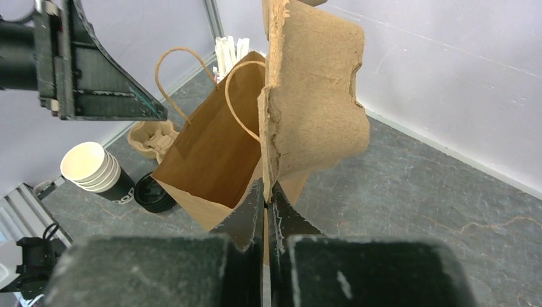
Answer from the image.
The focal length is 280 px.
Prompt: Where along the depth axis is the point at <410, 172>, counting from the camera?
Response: Around 64.7 centimetres.

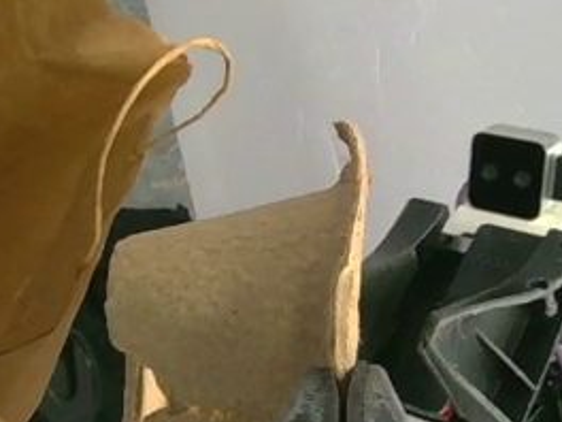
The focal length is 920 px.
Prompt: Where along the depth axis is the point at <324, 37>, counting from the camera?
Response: Around 104.3 centimetres.

